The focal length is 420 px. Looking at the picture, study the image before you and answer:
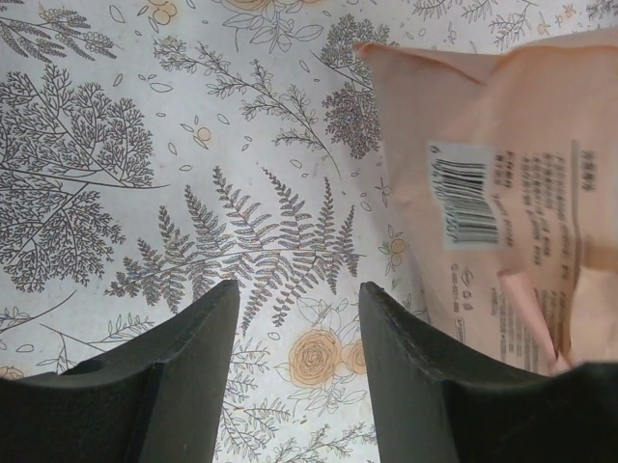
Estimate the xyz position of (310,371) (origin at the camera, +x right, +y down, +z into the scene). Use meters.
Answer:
(0.001, 0.094, 0.277)

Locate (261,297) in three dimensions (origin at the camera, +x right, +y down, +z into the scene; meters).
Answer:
(-0.030, 0.041, 0.256)

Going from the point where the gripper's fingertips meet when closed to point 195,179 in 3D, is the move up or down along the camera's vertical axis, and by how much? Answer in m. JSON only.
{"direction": "up", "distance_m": 0.049}

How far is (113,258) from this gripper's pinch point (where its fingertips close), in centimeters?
11.8

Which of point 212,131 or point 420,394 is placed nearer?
point 420,394

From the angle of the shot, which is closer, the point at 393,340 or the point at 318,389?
the point at 393,340

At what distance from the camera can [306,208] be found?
0.264 metres

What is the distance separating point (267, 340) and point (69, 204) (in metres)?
0.136

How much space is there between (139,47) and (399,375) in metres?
0.205

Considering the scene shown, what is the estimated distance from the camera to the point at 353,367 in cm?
29.4

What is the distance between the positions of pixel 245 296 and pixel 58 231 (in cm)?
10.6

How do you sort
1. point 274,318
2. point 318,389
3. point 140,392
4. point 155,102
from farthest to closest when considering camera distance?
point 318,389 > point 274,318 > point 155,102 > point 140,392

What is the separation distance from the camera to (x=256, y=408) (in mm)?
261

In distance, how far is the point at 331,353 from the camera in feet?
0.931

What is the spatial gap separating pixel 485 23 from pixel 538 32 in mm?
64

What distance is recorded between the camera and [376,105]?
28.1 cm

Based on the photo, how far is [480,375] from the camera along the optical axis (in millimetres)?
69

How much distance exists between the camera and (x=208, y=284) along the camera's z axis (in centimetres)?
23.9

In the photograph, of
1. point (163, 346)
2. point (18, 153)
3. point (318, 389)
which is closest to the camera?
point (163, 346)

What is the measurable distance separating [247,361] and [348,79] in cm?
19.0

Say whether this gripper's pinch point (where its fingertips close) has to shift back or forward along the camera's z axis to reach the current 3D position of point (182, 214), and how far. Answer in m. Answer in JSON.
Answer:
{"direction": "forward", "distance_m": 0.079}

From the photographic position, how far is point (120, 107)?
0.209 m

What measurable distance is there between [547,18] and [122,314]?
15.89 inches

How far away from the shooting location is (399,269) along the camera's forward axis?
1.000 feet

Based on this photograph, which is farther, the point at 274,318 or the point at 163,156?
the point at 274,318

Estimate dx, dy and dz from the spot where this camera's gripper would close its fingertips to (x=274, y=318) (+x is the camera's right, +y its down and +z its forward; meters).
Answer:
(-0.018, 0.035, 0.112)

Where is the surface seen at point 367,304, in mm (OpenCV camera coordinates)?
(18, 23, 129)
